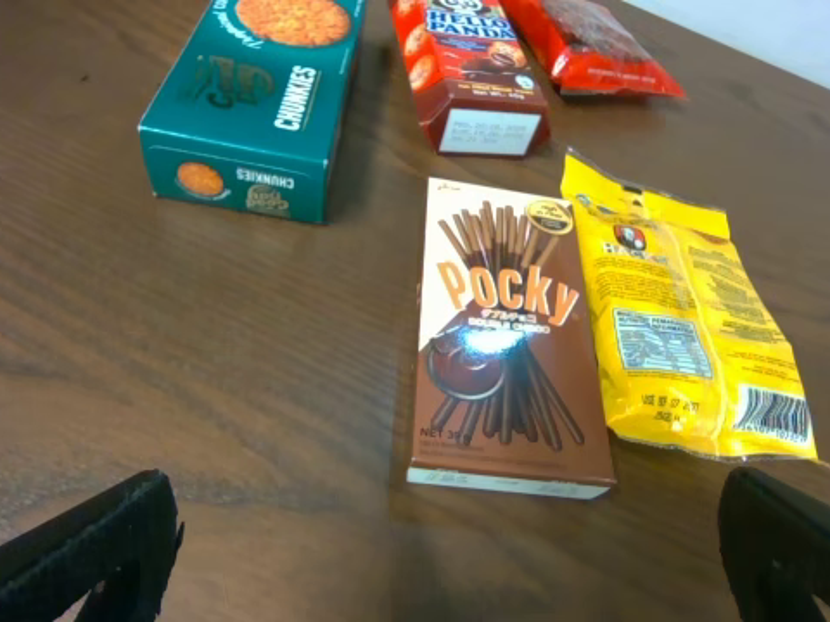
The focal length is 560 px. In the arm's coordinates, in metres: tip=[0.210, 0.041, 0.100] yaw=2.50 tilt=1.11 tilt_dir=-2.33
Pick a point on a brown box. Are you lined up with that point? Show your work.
Brown box: pixel (507, 346)
Spot straight below the gripper: below the picture
Offset right in the picture ≈ 0.047 m
Offset up in the picture ≈ 0.098 m
Picture right, in the arm's axes = (cos(yaw), sin(yaw)) = (cos(2.50), sin(2.50)) = (-0.801, 0.598)
Picture up, in the arm's axes = (-sin(yaw), cos(yaw)) = (-0.598, -0.801)
Move = offset right · picture right + offset up · picture up = 0.047 · (-0.801, 0.598) + 0.098 · (-0.598, -0.801) = (-0.096, -0.050) m
Target = tip + move = (0.210, 0.041) + (-0.096, -0.050) = (0.114, -0.009) m
Length of the move = √((-0.096)² + (-0.050)²) = 0.108 m
Lined up (within 0.02 m)? 0.108 ≥ 0.02, so no
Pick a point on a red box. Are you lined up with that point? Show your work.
Red box: pixel (472, 69)
Spot straight below the gripper: below the picture
Offset right in the picture ≈ 0.030 m
Offset up in the picture ≈ 0.264 m
Picture right, in the arm's axes = (cos(yaw), sin(yaw)) = (cos(2.50), sin(2.50)) = (-0.801, 0.598)
Picture up, in the arm's axes = (-sin(yaw), cos(yaw)) = (-0.598, -0.801)
Move = offset right · picture right + offset up · picture up = 0.030 · (-0.801, 0.598) + 0.264 · (-0.598, -0.801) = (-0.182, -0.194) m
Target = tip + move = (0.210, 0.041) + (-0.182, -0.194) = (0.028, -0.153) m
Length of the move = √((-0.182)² + (-0.194)²) = 0.266 m
Lined up (within 0.02 m)? 0.266 ≥ 0.02, so no
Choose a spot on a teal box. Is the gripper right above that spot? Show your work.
Teal box: pixel (253, 95)
Spot straight below the gripper: below the picture
Offset right in the picture ≈ -0.074 m
Offset up in the picture ≈ 0.201 m
Picture right, in the arm's axes = (cos(yaw), sin(yaw)) = (cos(2.50), sin(2.50)) = (-0.801, 0.598)
Picture up, in the arm's axes = (-sin(yaw), cos(yaw)) = (-0.598, -0.801)
Move = offset right · picture right + offset up · picture up = -0.074 · (-0.801, 0.598) + 0.201 · (-0.598, -0.801) = (-0.061, -0.205) m
Target = tip + move = (0.210, 0.041) + (-0.061, -0.205) = (0.149, -0.164) m
Length of the move = √((-0.061)² + (-0.205)²) = 0.214 m
Lined up (within 0.02 m)? 0.214 ≥ 0.02, so no
